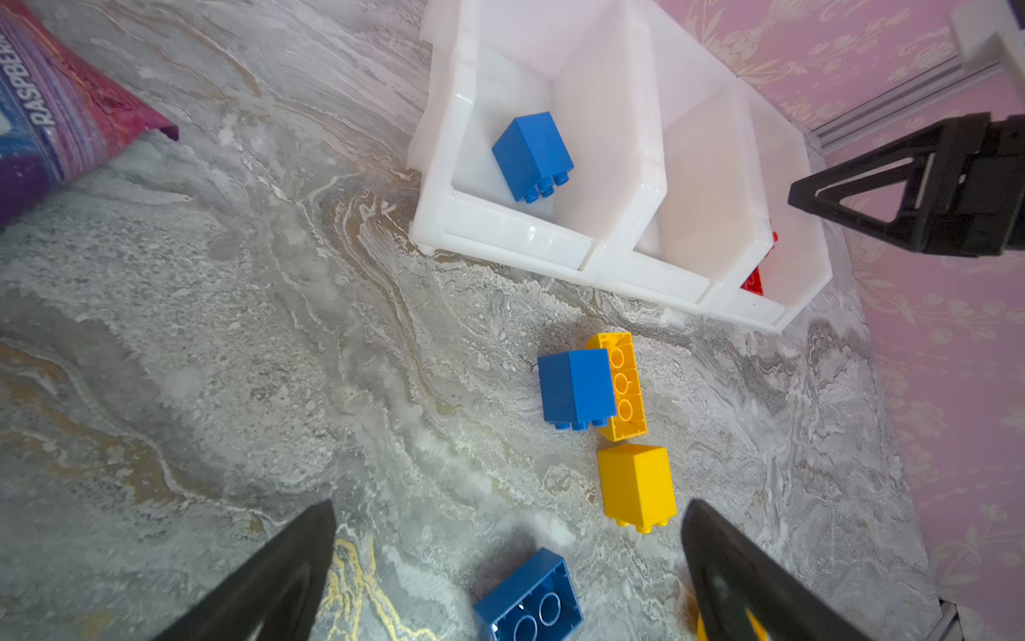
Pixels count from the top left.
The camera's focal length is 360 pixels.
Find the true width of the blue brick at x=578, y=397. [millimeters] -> 43 millimeters
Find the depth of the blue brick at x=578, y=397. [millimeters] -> 205 millimeters
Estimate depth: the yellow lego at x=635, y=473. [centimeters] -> 21.6 centimeters
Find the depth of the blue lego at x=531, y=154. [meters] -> 0.221 meters
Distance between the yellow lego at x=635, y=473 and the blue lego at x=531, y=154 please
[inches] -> 7.5 inches
